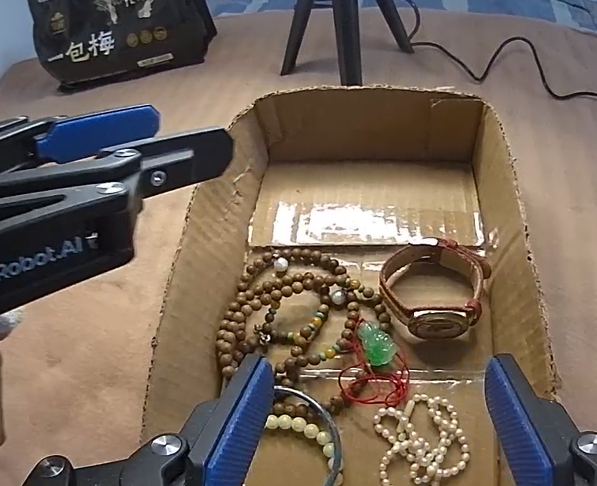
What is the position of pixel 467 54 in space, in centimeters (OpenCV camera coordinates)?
(16.4, -19.4, 37.3)

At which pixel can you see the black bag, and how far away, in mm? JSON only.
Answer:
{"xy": [118, 16], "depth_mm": 415}

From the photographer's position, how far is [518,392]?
0.293 ft

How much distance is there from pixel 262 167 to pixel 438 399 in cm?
20.4

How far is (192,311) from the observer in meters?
0.22

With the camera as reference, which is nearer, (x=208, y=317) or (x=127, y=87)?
(x=208, y=317)

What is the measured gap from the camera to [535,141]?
11.65 inches

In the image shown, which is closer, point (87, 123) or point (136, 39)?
point (87, 123)

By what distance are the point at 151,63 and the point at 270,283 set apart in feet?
1.14

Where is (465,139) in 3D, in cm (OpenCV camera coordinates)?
(11.5, -7.4, 27.2)

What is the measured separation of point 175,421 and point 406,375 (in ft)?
0.41

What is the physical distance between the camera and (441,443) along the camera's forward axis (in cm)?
18.4

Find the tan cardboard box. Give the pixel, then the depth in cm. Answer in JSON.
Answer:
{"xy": [515, 209], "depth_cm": 19.9}

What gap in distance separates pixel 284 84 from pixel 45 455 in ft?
1.26

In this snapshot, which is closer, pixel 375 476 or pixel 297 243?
pixel 375 476

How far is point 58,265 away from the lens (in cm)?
8.7

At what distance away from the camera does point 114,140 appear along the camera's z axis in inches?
6.81

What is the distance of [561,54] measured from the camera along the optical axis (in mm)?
355

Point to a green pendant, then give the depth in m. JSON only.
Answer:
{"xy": [378, 344], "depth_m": 0.218}

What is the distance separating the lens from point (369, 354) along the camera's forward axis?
0.717ft
